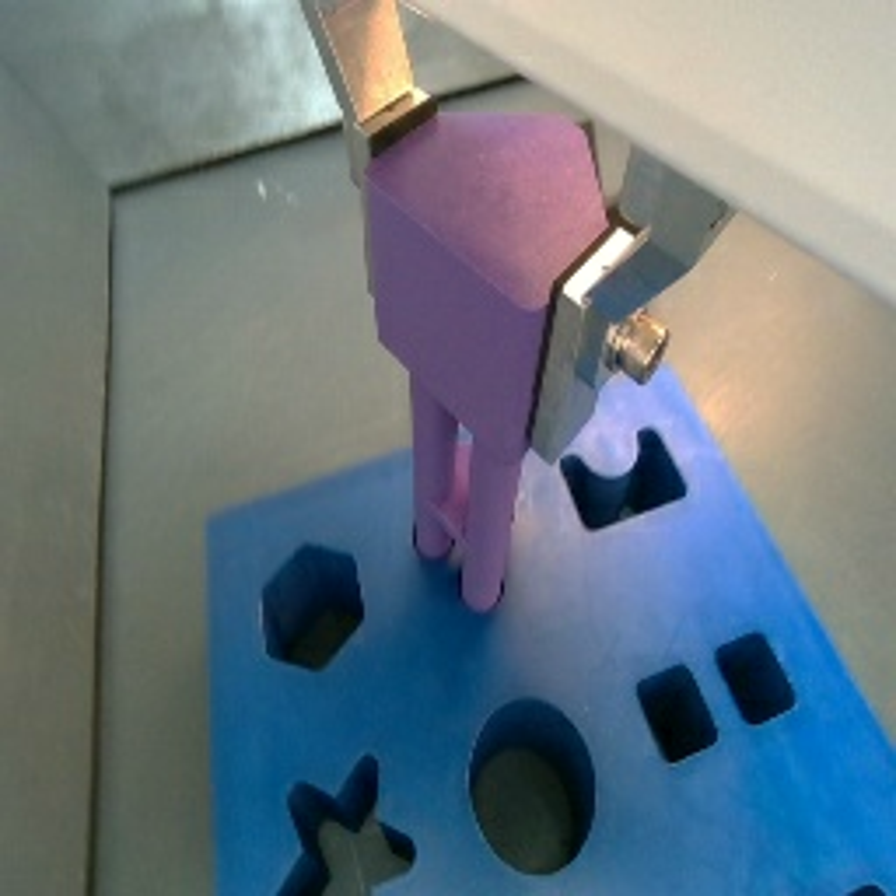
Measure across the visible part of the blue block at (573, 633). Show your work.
Actual size ≈ 23.5 cm
Edge pixels: (211, 633), (820, 633)
Apparent size = 820 − 211 = 609 px
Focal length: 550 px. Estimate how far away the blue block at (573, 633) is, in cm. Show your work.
Distance = focal length × actual size ÷ apparent size = 550 × 23.5 ÷ 609 = 21.2 cm
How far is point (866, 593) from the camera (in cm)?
26.6
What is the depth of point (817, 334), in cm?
34.7
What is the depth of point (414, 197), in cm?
12.4
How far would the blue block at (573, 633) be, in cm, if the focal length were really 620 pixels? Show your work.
Distance = focal length × actual size ÷ apparent size = 620 × 23.5 ÷ 609 = 23.9 cm
